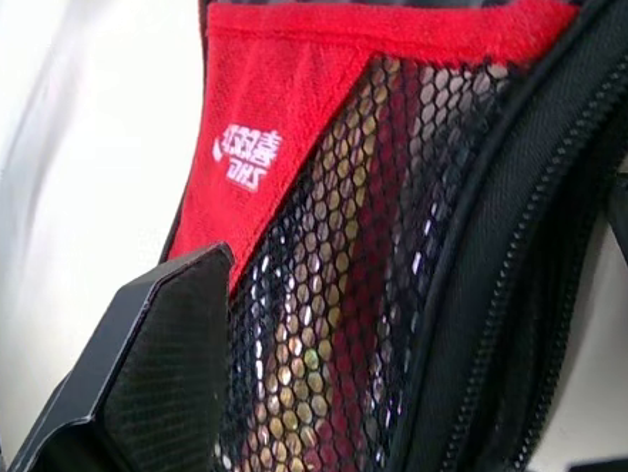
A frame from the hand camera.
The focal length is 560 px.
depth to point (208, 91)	16.8 centimeters
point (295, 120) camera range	12.6 centimeters
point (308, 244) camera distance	11.9 centimeters
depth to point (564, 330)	9.0 centimeters
